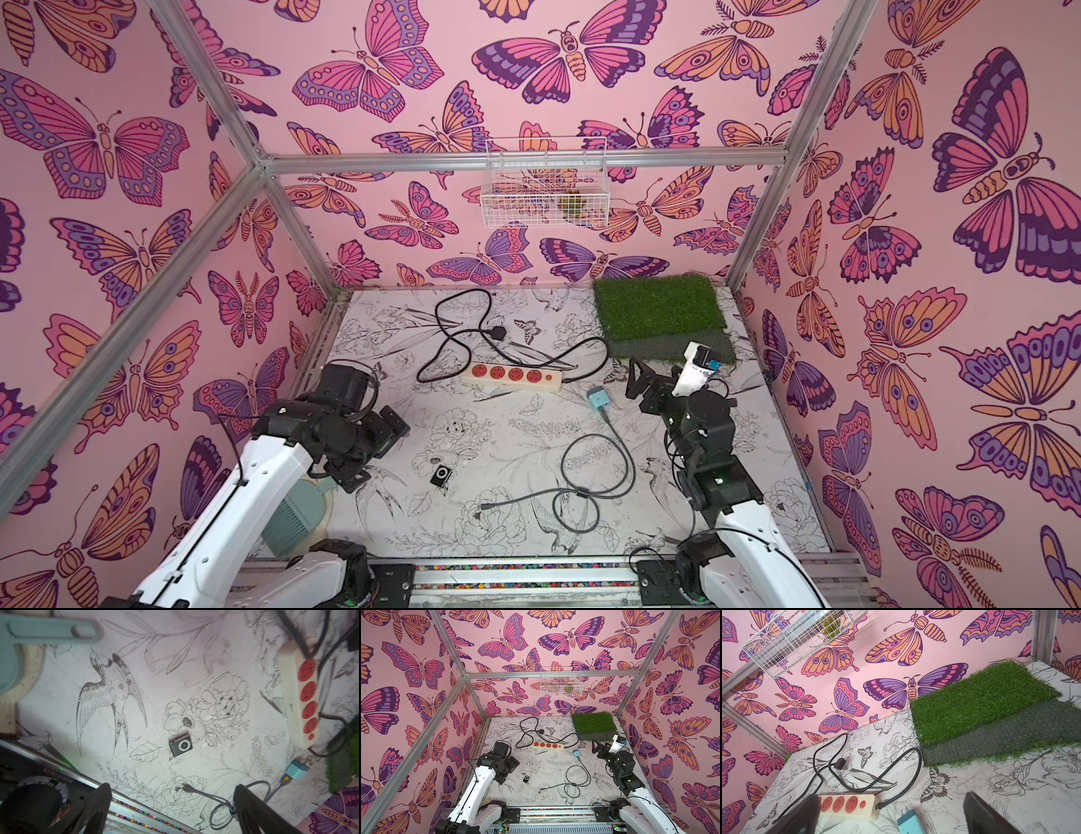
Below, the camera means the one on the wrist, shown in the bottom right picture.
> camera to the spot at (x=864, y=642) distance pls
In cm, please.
It's 47.9 centimeters away.
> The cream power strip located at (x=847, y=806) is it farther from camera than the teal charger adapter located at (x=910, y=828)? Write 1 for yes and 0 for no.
1
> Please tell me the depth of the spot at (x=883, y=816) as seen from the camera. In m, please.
That's 0.350 meters.
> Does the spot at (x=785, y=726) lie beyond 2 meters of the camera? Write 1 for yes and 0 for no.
0
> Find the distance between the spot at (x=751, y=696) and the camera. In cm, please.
I'd estimate 61.1 centimeters.
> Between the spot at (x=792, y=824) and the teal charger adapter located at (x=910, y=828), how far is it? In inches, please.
Roughly 10.5 inches.
